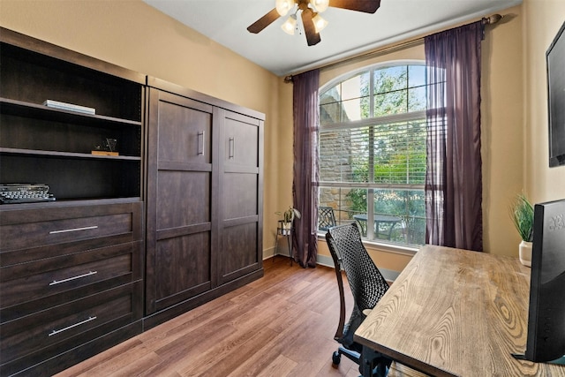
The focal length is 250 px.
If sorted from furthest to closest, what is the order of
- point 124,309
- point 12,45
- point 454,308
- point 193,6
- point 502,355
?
point 193,6 > point 124,309 > point 12,45 > point 454,308 > point 502,355

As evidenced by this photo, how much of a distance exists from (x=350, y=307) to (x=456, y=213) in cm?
146

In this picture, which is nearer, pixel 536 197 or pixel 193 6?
pixel 536 197

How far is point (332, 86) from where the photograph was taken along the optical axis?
3.70 m

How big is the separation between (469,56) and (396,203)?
1.70 metres

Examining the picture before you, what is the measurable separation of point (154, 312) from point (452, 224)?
2.97 m

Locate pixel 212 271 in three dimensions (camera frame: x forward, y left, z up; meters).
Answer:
(2.56, 0.72, -0.85)

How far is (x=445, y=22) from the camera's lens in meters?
2.66

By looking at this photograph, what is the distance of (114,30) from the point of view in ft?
7.47

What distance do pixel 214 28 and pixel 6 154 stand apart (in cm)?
226

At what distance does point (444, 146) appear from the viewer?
2656 millimetres

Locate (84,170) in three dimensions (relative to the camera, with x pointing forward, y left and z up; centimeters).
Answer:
(209, 164, 15)

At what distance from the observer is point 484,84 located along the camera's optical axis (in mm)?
2539

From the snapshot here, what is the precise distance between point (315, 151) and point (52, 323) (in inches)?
123

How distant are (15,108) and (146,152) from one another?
77 cm

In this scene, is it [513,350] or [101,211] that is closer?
[513,350]

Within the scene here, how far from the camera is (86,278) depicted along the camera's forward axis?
173cm

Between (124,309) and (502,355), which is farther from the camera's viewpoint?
(124,309)

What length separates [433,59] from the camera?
2748 millimetres

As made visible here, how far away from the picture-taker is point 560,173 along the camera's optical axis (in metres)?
1.53

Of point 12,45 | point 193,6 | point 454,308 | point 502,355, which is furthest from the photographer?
point 193,6

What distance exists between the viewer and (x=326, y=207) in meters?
3.78

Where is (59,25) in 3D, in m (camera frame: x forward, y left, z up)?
(1.99, 1.76, 1.29)
